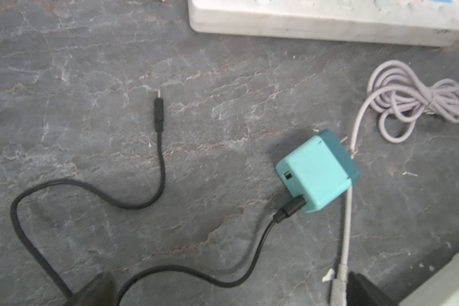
Estimate the true distance between the small adapter at column 319, row 171 and the long power strip at column 423, row 16. (in meters) No need to be exact.
Approximately 0.21m

Looking at the picture, what's the actual width of the small adapter at column 319, row 171, in meters? No need to be exact.
Approximately 0.05m

Which lies at the greater depth: the small adapter at column 319, row 171 or the long power strip at column 423, row 16?
The long power strip

